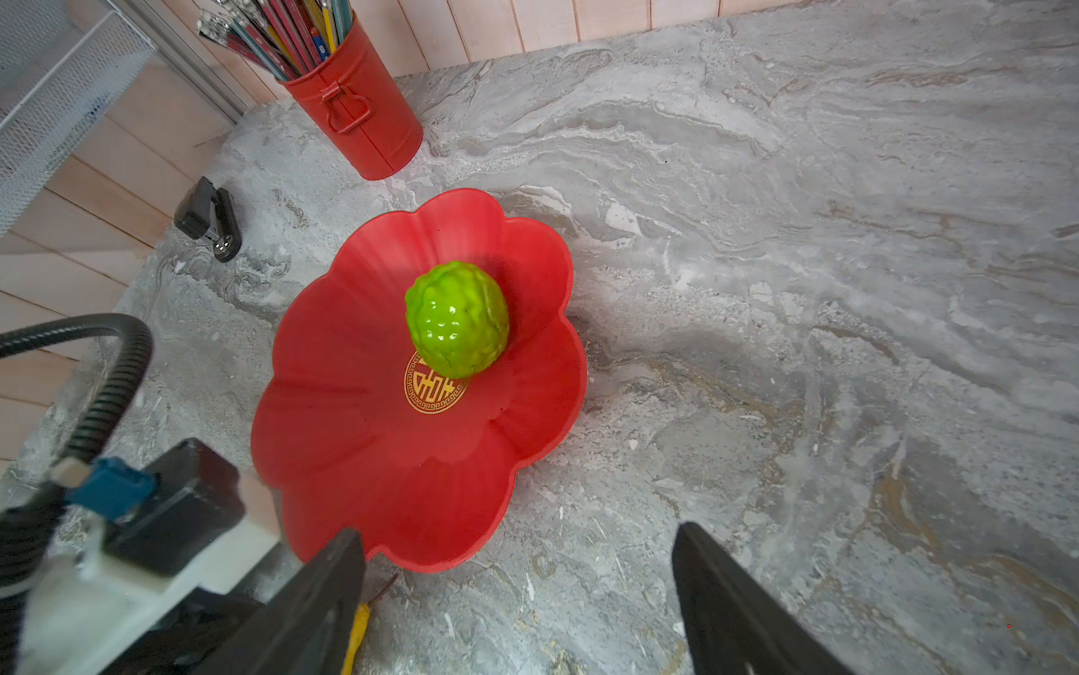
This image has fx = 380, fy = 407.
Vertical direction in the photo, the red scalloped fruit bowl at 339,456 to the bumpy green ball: up.
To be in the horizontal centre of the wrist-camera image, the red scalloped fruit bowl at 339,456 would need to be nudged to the right.
